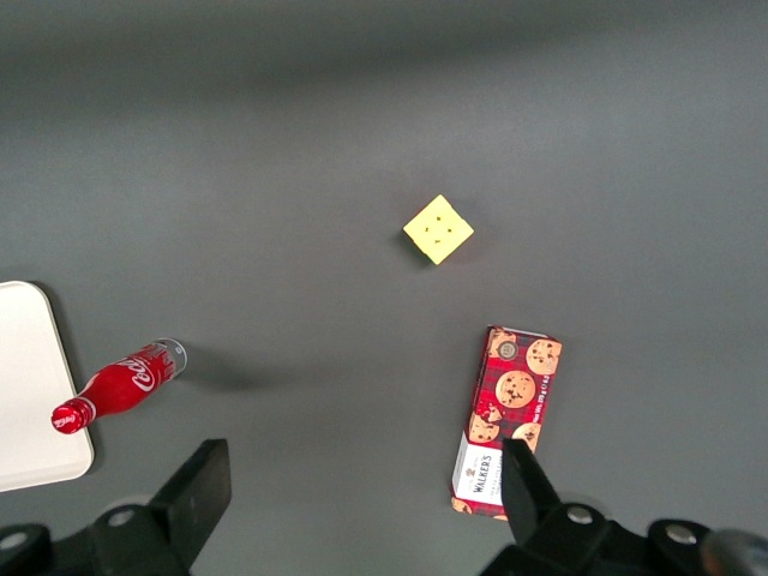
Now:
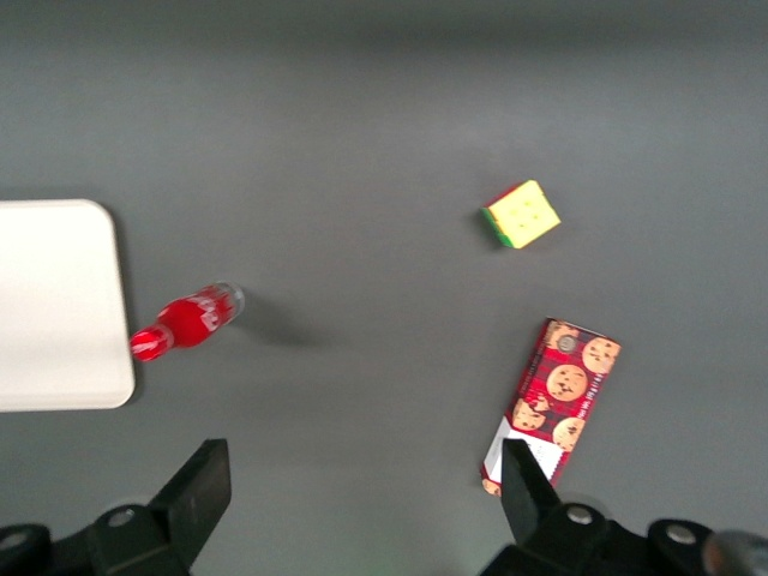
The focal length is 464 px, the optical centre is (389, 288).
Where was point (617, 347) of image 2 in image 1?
[559, 346]
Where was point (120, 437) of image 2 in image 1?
[87, 506]
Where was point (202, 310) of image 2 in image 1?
[133, 371]
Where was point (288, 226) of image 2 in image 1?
[217, 275]
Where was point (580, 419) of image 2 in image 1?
[535, 423]
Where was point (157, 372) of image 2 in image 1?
[115, 437]
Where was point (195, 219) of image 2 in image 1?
[126, 281]
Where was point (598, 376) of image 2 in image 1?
[545, 377]
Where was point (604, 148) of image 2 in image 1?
[512, 151]
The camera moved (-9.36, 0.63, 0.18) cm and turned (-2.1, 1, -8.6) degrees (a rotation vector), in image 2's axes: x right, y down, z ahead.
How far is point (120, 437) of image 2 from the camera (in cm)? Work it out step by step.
Match in image 1: (87, 506)
Lens distortion: small
With the camera's turn undone = (87, 506) rotated by (2.1, -1, 8.6) degrees = (52, 440)
Shift in x = 52 − 120 = -68 px
Pixels from centre = 52 − 389 = -337 px
Depth = (focal length × move right − pixels from centre × move ahead) ÷ shift = (464 × (-9.36) − (-337) × 0.18) ÷ (-68) = (-4343.04 − (-60.66)) ÷ (-68) = -4282.38 ÷ (-68) = 63.0 cm
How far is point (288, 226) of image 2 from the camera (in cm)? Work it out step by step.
Match in image 1: (217, 275)
Lens distortion: small
With the camera's turn undone = (217, 275) rotated by (2.1, -1, 8.6) degrees = (212, 231)
Shift in x = 212 − 288 = -76 px
Pixels from centre = 212 − 389 = -177 px
Depth = (focal length × move right − pixels from centre × move ahead) ÷ shift = (464 × (-9.36) − (-177) × 0.18) ÷ (-76) = (-4343.04 − (-31.86)) ÷ (-76) = -4311.18 ÷ (-76) = 56.7 cm
